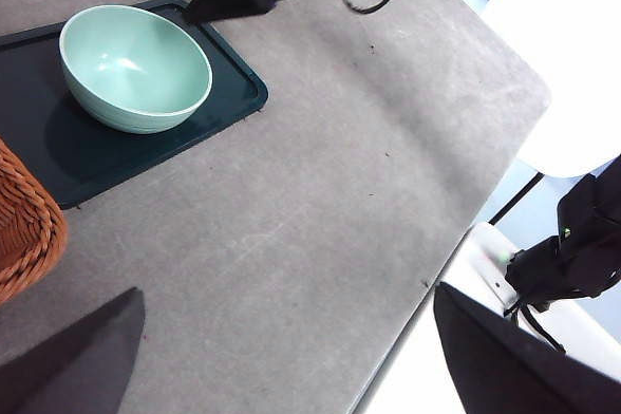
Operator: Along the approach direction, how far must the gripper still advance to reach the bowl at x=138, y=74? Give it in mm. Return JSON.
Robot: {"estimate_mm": 362}
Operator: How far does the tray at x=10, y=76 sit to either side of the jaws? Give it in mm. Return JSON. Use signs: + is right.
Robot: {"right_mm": -234}
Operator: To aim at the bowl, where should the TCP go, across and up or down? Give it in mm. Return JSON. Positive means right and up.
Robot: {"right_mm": -147, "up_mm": 8}
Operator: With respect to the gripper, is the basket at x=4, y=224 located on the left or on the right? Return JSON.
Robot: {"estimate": "left"}
